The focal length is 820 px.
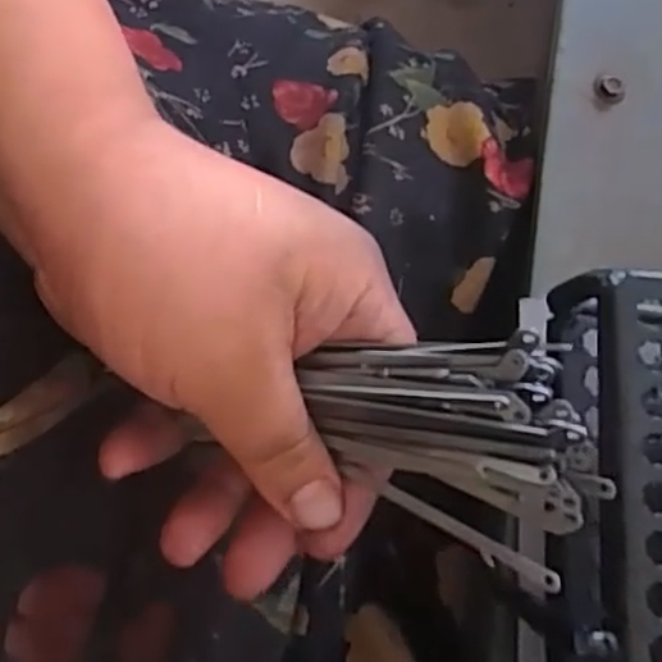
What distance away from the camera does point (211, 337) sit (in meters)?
0.19

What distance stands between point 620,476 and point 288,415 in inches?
3.52

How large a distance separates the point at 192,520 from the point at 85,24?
138mm

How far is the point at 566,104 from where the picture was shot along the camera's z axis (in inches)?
13.81

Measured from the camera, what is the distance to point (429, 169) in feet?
1.19

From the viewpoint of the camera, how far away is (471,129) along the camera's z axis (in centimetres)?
36.5

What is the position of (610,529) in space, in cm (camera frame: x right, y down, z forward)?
(7.0, 4.9, 22.8)

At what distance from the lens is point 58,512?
230mm

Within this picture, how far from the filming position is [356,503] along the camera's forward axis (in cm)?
22.9

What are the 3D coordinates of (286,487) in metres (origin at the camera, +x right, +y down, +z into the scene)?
(-0.012, 0.038, 0.217)

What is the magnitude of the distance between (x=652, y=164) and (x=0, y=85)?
0.885ft

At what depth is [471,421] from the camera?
0.20 m

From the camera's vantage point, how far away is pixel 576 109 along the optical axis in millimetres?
351

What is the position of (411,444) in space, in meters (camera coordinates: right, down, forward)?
(0.019, 0.027, 0.214)

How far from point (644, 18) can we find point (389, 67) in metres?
0.12

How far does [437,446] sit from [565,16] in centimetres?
23.6

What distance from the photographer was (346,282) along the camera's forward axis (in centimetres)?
20.9

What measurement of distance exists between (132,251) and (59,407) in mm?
59
